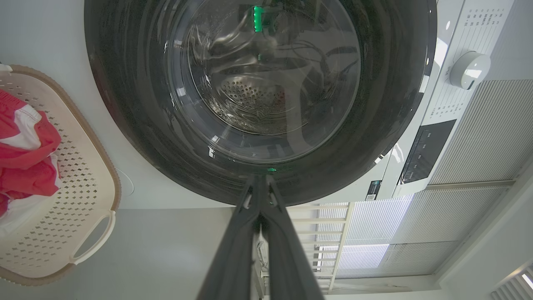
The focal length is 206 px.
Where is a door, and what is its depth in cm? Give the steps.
Position in the image: (138, 125)
Opposite edges: (104, 102), (416, 102)
Apparent size = 416 - 104 = 312 px
True size ≈ 51.9 cm
Depth = focal length × true size / apparent size = 206 × 51.9 / 312 = 34.3 cm
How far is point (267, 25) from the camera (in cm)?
34.6
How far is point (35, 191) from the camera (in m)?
0.317
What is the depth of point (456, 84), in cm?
34.5
